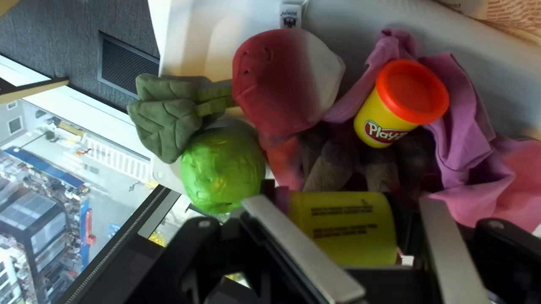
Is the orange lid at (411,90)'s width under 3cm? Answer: nope
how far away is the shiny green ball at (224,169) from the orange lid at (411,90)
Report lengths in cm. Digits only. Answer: 15
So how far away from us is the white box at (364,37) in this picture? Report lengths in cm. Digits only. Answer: 23
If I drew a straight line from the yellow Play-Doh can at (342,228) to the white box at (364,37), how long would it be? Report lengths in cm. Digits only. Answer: 16
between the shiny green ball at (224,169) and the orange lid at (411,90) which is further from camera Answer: shiny green ball
